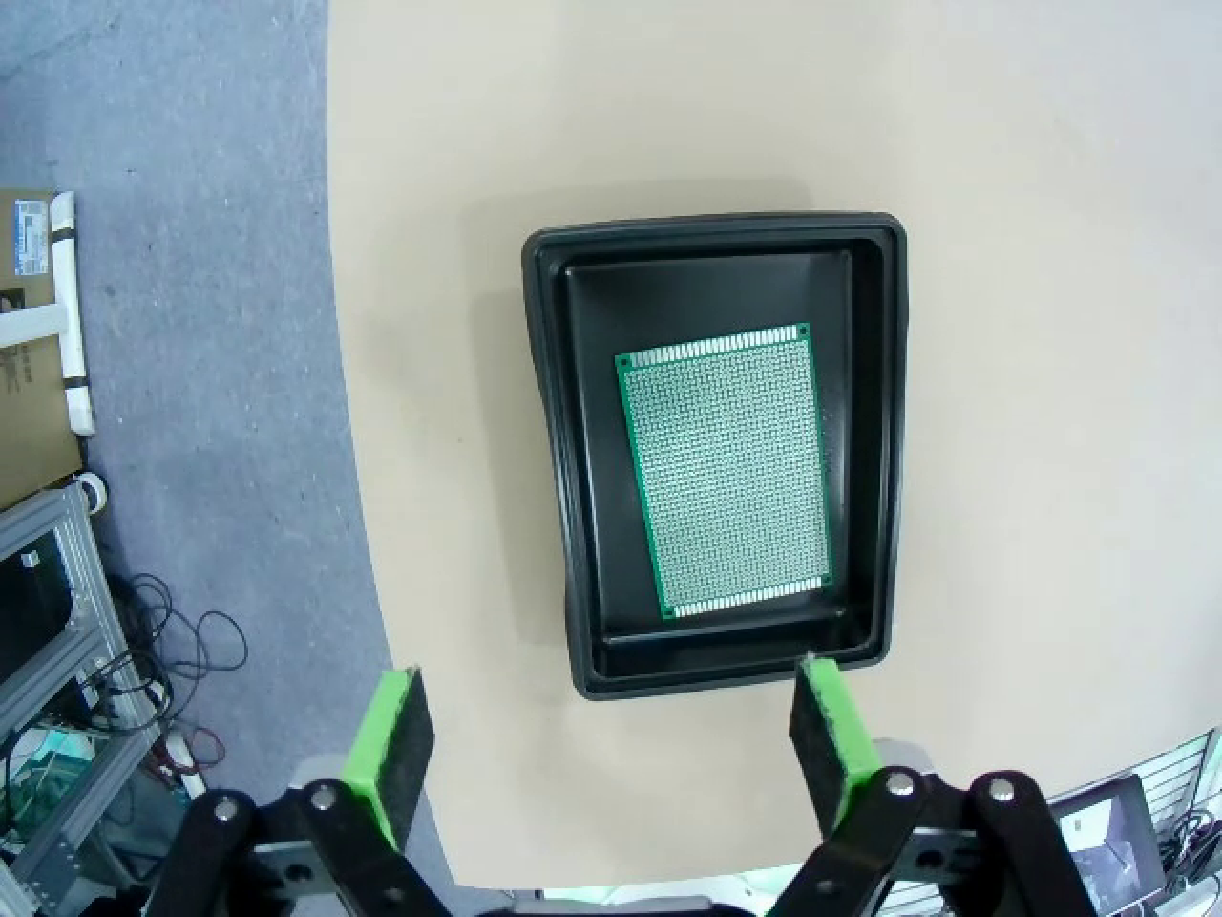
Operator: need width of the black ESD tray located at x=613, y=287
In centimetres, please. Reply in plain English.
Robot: The estimated width of the black ESD tray located at x=613, y=287 is 13.3cm.
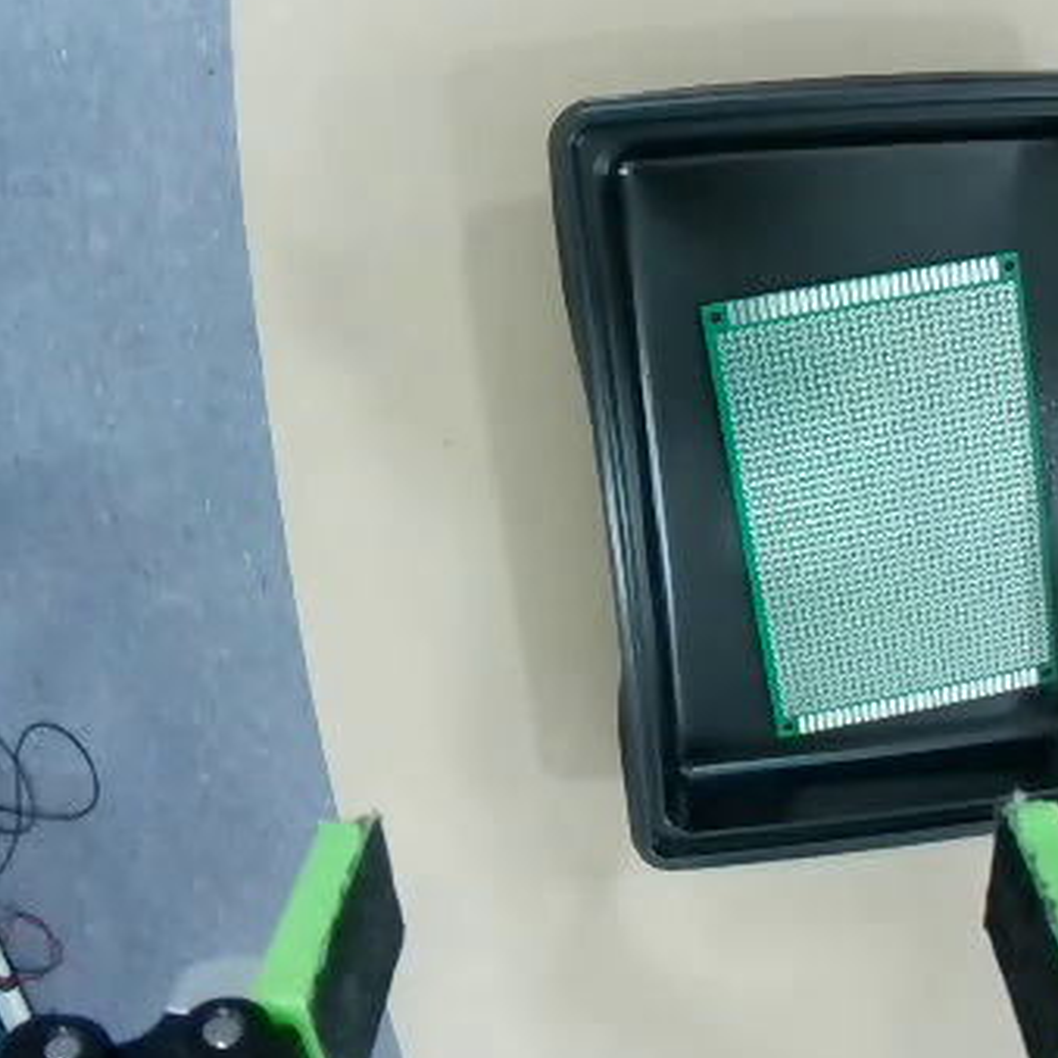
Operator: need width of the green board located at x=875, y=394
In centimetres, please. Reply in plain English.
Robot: The estimated width of the green board located at x=875, y=394 is 7.9cm.
